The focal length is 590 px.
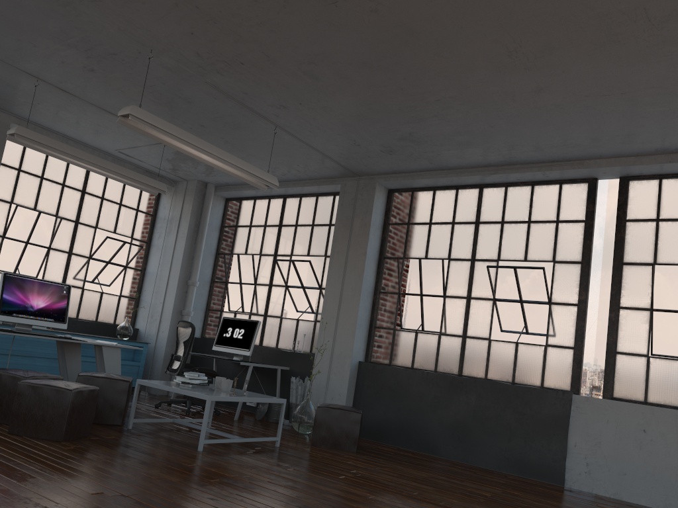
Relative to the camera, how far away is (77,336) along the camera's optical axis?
7604 mm

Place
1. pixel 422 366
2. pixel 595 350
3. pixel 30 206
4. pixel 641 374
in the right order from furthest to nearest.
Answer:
1. pixel 595 350
2. pixel 30 206
3. pixel 422 366
4. pixel 641 374

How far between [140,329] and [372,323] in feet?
12.6

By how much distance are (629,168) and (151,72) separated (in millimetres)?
4725

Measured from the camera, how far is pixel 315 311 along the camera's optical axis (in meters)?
8.39

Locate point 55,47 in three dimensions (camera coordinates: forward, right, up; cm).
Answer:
(527, -255, 200)

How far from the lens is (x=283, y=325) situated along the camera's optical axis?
8.29 meters

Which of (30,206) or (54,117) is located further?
(30,206)

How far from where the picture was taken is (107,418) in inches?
210

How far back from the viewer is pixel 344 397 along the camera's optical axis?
7.09 meters

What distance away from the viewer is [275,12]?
13.8ft

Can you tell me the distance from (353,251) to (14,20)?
169 inches

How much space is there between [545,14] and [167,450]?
4143mm

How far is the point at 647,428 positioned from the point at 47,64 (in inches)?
260

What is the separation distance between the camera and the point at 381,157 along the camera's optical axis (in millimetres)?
6817

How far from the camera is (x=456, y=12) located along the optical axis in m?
3.89

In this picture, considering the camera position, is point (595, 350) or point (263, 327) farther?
point (595, 350)

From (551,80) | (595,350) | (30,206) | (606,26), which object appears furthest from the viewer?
(595,350)

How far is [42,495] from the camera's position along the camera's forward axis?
2982 mm

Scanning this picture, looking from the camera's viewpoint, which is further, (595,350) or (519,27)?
(595,350)

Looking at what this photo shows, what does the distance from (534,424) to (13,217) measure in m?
6.74

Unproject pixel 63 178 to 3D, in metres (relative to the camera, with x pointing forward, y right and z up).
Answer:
(8.15, -3.82, 1.27)

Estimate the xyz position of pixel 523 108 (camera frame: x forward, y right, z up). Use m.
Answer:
(5.10, 1.60, 1.41)
